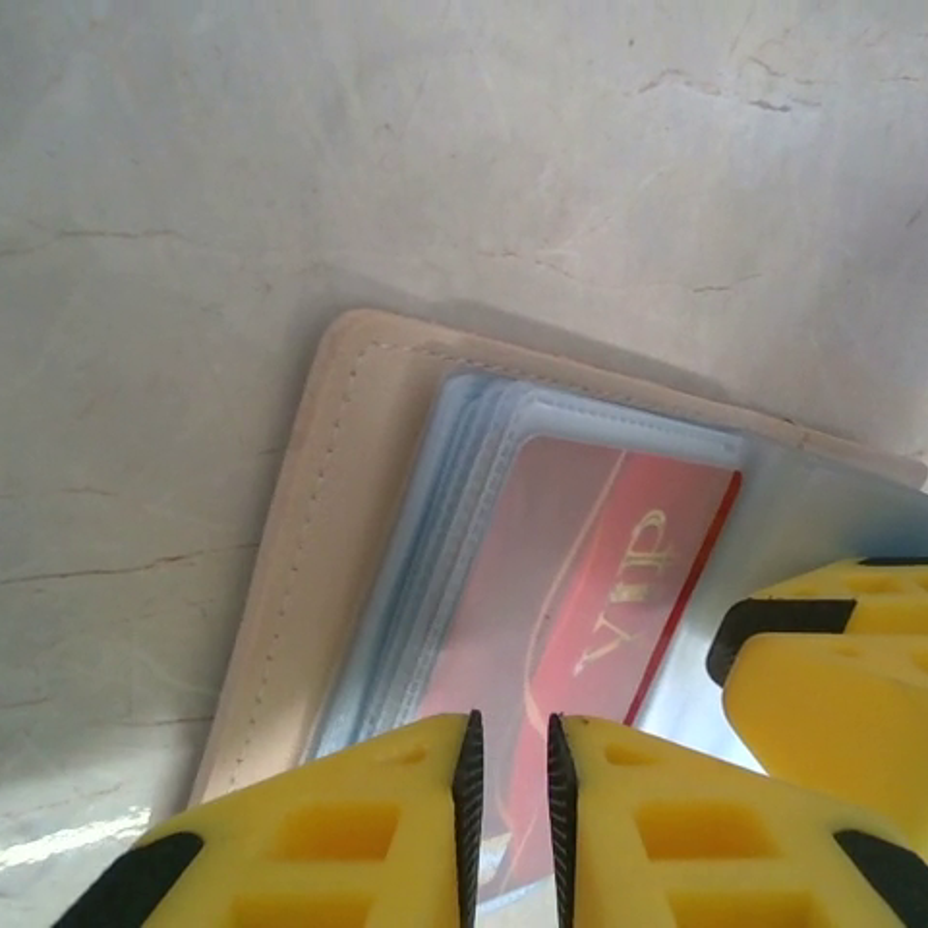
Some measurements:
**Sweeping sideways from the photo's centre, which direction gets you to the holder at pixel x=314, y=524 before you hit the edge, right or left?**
Left

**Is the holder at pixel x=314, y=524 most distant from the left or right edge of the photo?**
Right

